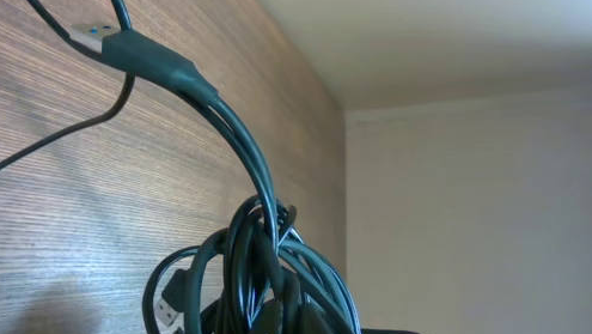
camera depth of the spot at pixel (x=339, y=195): 92 centimetres
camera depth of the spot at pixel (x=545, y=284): 80 centimetres
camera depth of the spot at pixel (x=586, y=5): 61 centimetres
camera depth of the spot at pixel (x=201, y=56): 43 centimetres
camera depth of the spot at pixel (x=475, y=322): 83 centimetres
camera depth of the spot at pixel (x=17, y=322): 23 centimetres
